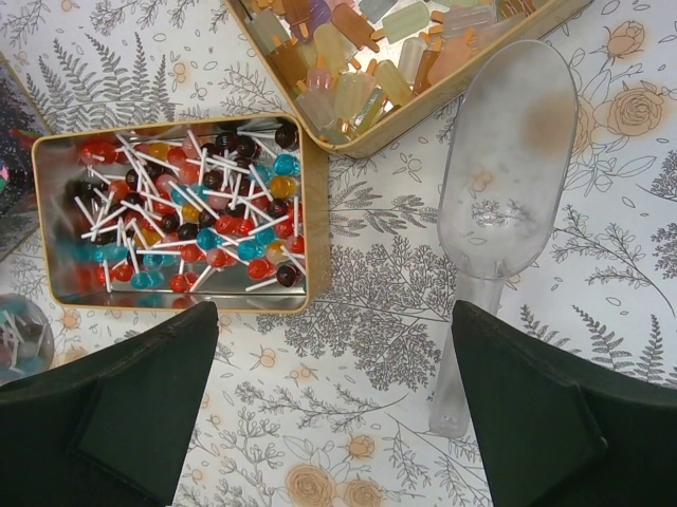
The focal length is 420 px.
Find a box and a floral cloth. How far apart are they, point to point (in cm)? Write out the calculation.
Box: at (57, 152), depth ≈ 28.7 cm
Floral cloth: at (315, 409), depth ≈ 30.5 cm
Difference in the image plane ≈ 25.8 cm
Depth difference = 30.5 - 28.7 = 1.8 cm
Straight-line distance = √(difference in the image plane² + depth difference²) = √(25.8² + 1.8²) = 25.9 cm
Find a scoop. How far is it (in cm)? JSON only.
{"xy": [515, 120], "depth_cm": 24.7}
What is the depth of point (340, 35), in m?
0.253
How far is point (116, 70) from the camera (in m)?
0.305
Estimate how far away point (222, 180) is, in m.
0.287
